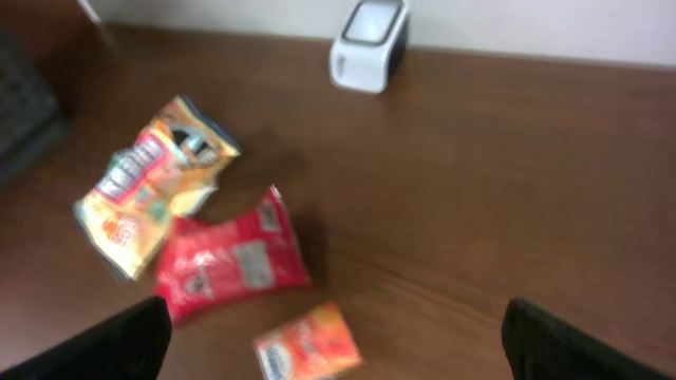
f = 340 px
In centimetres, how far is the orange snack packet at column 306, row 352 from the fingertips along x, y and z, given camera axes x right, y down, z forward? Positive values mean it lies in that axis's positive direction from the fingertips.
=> -2.2, 9.7, 18.1
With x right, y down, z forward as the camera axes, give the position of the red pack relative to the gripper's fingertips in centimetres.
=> -10.0, 3.5, 22.9
